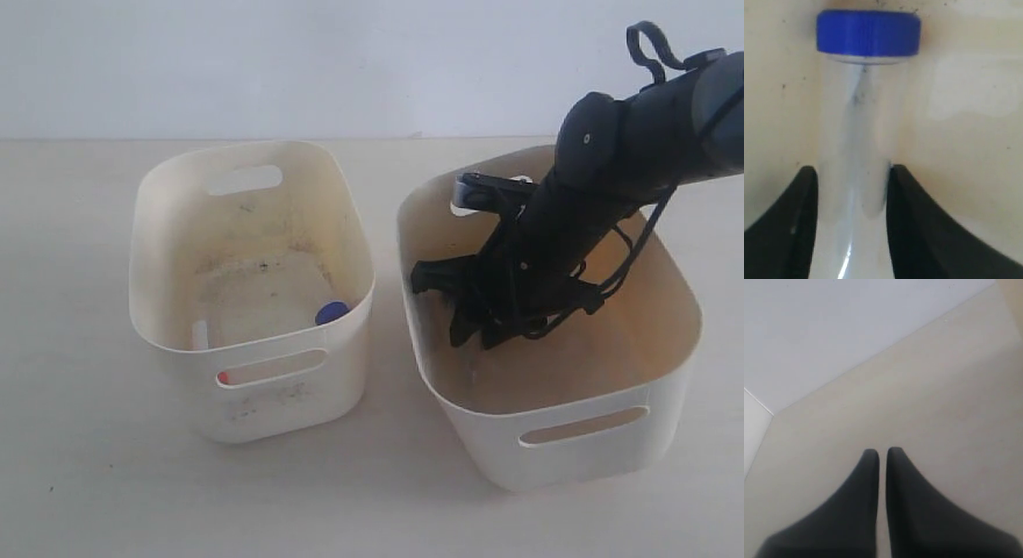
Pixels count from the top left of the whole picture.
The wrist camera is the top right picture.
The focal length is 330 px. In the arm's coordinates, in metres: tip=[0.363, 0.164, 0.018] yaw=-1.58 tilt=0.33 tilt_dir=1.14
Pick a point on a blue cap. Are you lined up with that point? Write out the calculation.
Blue cap: at (868, 33)
Where the gripper would land: (855, 184)
Gap right in the picture ≈ 0.006 m
Gap up in the picture ≈ 0.056 m
Picture right, in the arm's axes = (cos(yaw), sin(yaw)) = (cos(-1.58), sin(-1.58)) = (-0.009, -1.000)
Picture up, in the arm's axes = (-sin(yaw), cos(yaw)) = (1.000, -0.009)
Move = gap right · picture right + gap up · picture up = 0.006 · (-0.009, -1.000) + 0.056 · (1.000, -0.009) = (0.056, -0.007) m
Target = tip + move = (0.363, 0.164) + (0.056, -0.007) = (0.419, 0.157) m
Length of the move = √(0.056² + (-0.007)²) = 0.056 m
Lined up (within 0.02 m)? 0.056 ≥ 0.02, so no
